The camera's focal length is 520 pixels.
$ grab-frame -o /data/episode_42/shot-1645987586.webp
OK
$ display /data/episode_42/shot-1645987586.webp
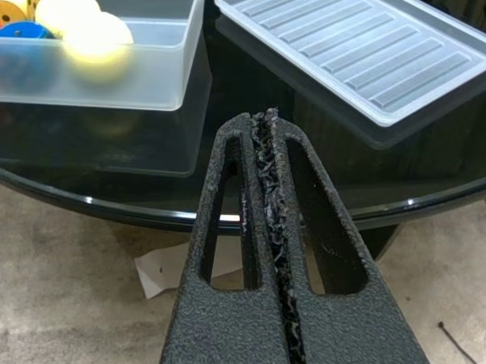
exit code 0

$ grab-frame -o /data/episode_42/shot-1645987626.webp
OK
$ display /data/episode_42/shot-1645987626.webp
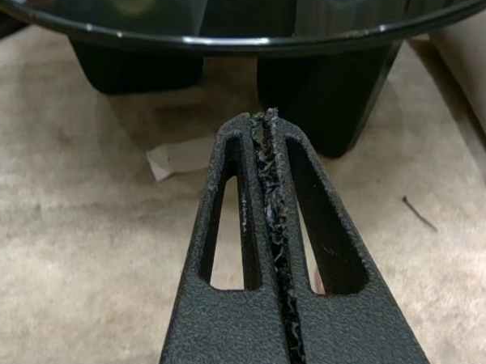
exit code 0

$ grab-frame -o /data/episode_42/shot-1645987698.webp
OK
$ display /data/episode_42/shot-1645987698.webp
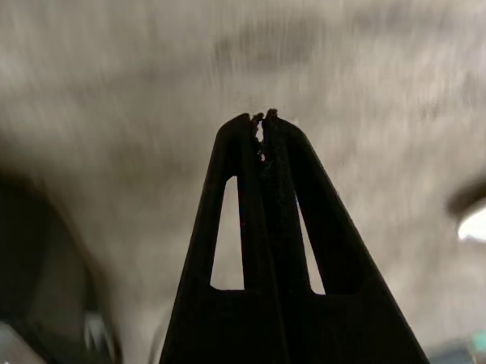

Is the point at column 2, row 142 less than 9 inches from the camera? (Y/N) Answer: N
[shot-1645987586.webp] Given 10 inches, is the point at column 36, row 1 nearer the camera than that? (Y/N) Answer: N
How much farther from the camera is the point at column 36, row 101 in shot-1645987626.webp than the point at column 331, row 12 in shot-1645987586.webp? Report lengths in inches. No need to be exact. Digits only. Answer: 19
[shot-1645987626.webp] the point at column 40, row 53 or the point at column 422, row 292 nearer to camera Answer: point at column 422, row 292
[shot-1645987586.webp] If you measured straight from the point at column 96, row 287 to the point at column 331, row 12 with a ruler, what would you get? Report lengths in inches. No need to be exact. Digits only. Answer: 21
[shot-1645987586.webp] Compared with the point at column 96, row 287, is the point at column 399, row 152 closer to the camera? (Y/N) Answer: Y
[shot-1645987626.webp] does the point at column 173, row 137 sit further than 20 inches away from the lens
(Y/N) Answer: Y
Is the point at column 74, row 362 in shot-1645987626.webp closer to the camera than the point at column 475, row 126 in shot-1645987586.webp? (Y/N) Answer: N
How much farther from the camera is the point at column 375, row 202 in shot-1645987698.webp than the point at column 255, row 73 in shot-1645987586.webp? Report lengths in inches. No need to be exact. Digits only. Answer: 9
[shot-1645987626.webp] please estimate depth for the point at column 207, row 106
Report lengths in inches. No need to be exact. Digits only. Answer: 41
